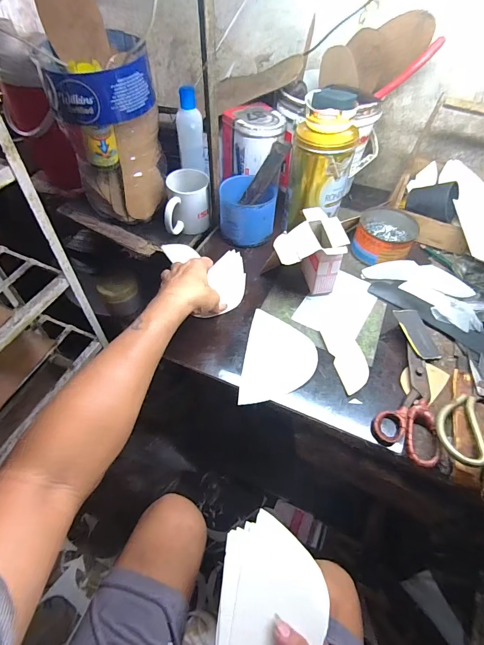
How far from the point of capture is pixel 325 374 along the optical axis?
0.470 m

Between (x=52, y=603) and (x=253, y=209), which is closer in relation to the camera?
(x=253, y=209)

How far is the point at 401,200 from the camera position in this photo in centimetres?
63.3

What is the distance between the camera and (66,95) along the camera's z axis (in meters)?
0.499

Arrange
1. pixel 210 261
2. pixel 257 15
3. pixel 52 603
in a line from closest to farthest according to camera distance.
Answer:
pixel 210 261
pixel 257 15
pixel 52 603

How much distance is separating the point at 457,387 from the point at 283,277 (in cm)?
30.8

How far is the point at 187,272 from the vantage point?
447 millimetres

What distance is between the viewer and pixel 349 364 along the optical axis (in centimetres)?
48.1

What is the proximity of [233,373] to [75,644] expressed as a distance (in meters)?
0.375

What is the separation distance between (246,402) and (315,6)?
2.459 ft

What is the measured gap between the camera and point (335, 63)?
0.583 m

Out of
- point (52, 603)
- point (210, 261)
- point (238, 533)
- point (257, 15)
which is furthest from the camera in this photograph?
point (52, 603)

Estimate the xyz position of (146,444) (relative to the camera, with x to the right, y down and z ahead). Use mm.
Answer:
(-281, 359, 996)

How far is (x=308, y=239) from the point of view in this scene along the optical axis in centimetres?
50.2

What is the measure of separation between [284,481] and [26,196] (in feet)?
2.859

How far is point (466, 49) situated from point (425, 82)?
7.1 centimetres

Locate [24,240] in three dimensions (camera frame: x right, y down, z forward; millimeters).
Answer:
(-610, -231, 952)

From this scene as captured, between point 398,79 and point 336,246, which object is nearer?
point 336,246

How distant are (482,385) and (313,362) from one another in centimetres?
21.9

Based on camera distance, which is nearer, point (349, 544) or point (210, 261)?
point (210, 261)

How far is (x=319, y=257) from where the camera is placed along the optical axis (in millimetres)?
504

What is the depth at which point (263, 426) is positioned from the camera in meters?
0.986

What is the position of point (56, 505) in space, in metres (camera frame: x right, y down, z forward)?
(-0.145, 0.143, 0.265)
